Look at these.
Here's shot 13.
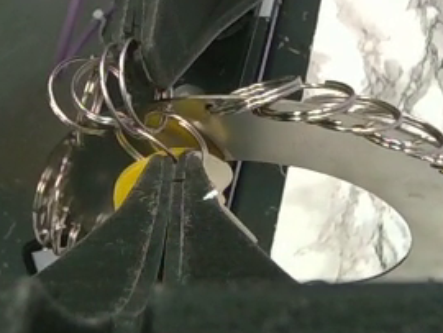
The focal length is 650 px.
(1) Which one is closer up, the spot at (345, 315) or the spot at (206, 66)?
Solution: Of the two, the spot at (345, 315) and the spot at (206, 66), the one nearest the camera is the spot at (345, 315).
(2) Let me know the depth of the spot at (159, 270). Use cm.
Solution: Relative to the camera, the spot at (159, 270) sits at a depth of 8.8 centimeters.
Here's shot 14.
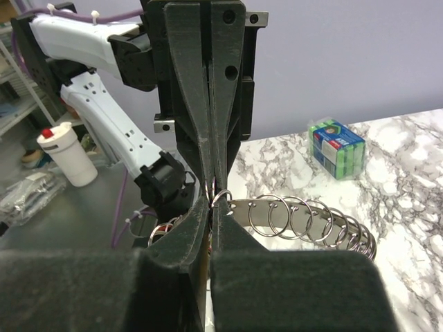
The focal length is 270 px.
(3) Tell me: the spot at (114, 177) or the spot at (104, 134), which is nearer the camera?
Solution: Depth-wise, of the spot at (114, 177) and the spot at (104, 134), the nearer is the spot at (104, 134).
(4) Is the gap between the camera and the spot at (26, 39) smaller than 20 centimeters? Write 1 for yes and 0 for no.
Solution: 0
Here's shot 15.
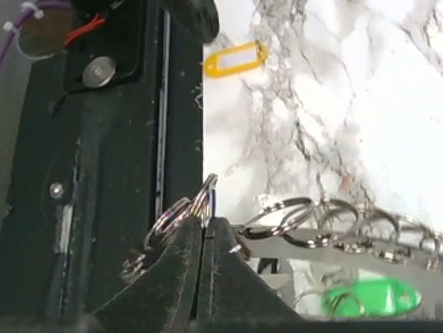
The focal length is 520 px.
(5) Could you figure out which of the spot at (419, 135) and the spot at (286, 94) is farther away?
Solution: When the spot at (419, 135) and the spot at (286, 94) are compared by camera distance, the farther is the spot at (286, 94).
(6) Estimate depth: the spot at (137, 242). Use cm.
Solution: The picture puts the spot at (137, 242) at a depth of 34.2 centimeters.
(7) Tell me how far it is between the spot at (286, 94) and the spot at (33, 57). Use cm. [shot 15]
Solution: The estimated distance from the spot at (33, 57) to the spot at (286, 94) is 24.6 centimeters.
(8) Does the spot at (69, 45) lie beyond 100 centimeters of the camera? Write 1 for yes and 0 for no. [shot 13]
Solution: 0
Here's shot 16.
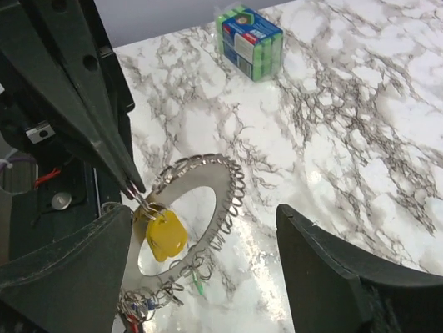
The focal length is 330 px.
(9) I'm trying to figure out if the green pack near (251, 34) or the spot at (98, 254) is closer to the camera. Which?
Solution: Of the green pack near (251, 34) and the spot at (98, 254), the shallower in depth is the spot at (98, 254).
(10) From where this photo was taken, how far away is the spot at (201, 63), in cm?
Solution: From where the picture was taken, the spot at (201, 63) is about 62.6 centimeters away.
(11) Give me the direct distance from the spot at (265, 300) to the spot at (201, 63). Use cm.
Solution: The actual distance between the spot at (265, 300) and the spot at (201, 63) is close to 43.8 centimeters.
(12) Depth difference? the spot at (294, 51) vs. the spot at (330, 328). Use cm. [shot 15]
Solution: The range offset of the spot at (294, 51) beyond the spot at (330, 328) is 32.7 centimeters.
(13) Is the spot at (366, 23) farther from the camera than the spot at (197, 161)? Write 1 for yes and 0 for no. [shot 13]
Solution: 1
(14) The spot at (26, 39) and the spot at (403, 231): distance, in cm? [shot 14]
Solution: Measured point to point, the spot at (26, 39) and the spot at (403, 231) are 65.3 centimeters apart.
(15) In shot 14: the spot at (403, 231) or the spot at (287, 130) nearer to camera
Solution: The spot at (403, 231) and the spot at (287, 130) differ in depth, and the closer of them is the spot at (403, 231).
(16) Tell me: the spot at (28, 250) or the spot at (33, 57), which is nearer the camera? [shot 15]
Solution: Of the two, the spot at (28, 250) and the spot at (33, 57), the one nearest the camera is the spot at (28, 250).
